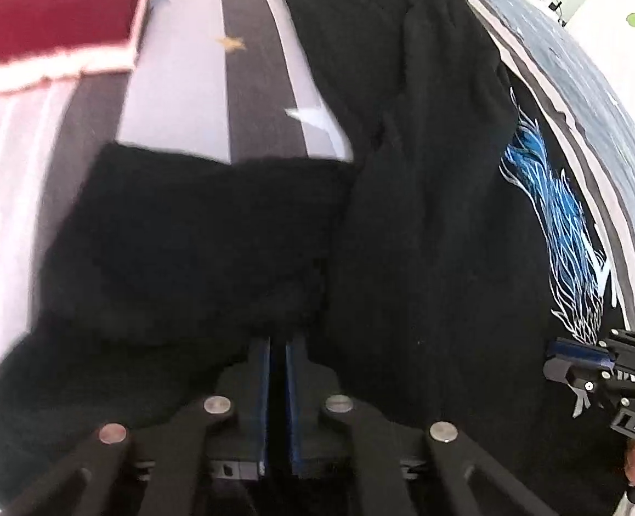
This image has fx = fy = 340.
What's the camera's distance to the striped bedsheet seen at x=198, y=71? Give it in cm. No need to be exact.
15 cm.
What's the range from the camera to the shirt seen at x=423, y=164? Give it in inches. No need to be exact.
6 in.
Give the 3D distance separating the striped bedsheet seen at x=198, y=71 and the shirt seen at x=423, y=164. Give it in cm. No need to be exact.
13 cm.
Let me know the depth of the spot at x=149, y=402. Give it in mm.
89 mm.
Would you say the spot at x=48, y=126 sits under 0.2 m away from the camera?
Yes.
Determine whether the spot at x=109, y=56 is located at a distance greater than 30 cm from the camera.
No.
